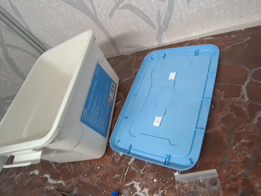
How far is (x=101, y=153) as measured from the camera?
0.428 meters

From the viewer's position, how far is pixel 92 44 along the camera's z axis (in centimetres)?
46.8

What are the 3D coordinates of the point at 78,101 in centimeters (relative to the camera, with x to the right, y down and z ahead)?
(-11.5, 1.0, 38.6)

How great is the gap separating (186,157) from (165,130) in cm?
8.1

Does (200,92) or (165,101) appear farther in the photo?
(165,101)

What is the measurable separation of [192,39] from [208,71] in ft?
0.601

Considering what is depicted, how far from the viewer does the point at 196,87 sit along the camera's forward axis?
0.389 meters

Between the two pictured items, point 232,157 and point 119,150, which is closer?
point 232,157

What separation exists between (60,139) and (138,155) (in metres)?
0.172

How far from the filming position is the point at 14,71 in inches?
31.64

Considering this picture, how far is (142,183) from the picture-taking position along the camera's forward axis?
341 mm

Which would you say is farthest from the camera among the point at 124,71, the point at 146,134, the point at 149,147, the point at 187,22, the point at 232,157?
the point at 124,71

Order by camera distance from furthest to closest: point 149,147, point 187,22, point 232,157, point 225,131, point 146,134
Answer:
point 187,22
point 146,134
point 149,147
point 225,131
point 232,157

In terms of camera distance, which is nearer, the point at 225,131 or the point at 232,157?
the point at 232,157

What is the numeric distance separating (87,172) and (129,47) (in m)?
0.475

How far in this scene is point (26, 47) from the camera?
84.6cm

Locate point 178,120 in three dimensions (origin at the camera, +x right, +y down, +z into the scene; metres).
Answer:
(0.117, 0.051, 0.367)

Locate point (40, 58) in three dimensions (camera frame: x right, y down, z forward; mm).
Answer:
(-286, -120, 580)

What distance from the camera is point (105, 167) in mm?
417

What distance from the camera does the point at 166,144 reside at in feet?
1.148

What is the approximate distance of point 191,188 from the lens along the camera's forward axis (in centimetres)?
27.6

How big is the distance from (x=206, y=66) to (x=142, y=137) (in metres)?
0.249

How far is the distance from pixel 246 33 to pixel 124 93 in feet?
1.302
